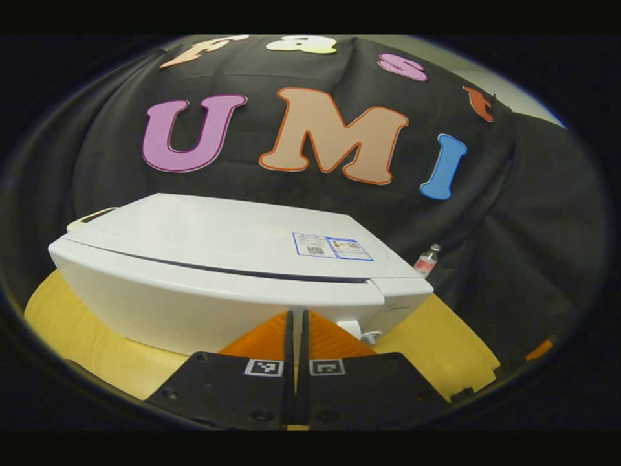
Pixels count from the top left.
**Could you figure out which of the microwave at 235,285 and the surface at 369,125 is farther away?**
the surface at 369,125

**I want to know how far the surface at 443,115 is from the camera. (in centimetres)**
42.9 cm

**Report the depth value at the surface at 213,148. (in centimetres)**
41.0 cm

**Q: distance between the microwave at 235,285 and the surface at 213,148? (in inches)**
16.7 in

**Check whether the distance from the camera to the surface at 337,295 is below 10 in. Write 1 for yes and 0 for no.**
1

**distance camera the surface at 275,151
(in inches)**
16.9 in

